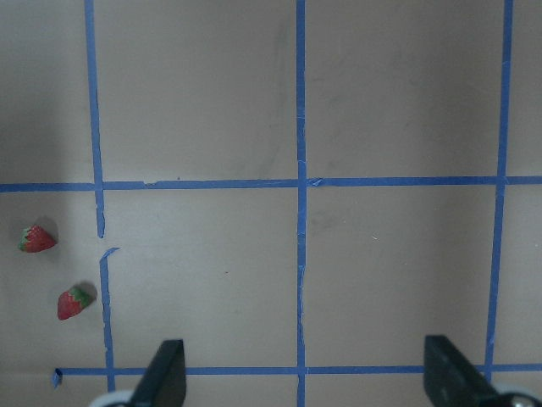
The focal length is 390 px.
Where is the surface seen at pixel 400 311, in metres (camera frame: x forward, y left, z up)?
(0.486, -0.158, -0.132)

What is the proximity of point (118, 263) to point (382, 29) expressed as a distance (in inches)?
16.42

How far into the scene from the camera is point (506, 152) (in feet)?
1.514

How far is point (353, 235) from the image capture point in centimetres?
47.6

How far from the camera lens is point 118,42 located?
0.452m

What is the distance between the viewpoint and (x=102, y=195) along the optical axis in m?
0.473

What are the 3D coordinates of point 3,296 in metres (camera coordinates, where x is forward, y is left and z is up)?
(0.489, 0.336, -0.114)

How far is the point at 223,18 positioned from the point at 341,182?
0.765 ft

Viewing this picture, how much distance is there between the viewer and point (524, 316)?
0.485m

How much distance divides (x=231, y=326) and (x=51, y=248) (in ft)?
0.792

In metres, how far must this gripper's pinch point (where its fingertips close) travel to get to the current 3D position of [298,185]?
0.320

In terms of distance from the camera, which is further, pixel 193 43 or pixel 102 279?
pixel 102 279

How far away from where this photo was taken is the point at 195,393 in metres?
0.501

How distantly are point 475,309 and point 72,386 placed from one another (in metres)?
0.518

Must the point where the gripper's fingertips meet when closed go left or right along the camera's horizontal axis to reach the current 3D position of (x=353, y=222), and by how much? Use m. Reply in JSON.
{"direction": "right", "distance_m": 0.086}

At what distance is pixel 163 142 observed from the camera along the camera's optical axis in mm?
465

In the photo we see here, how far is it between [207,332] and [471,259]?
33.6 cm

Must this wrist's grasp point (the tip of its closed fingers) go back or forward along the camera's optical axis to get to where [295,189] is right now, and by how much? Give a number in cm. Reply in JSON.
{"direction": "forward", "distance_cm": 30.9}

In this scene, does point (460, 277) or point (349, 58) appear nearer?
point (349, 58)

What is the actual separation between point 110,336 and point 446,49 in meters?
0.531

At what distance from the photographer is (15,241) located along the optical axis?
1.578 ft

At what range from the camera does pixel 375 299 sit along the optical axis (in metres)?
0.485

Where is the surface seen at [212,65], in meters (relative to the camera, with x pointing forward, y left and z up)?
(0.454, 0.069, 0.161)

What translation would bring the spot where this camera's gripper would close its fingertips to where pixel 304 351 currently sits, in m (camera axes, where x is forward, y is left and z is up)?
(0.333, -0.028, -0.126)
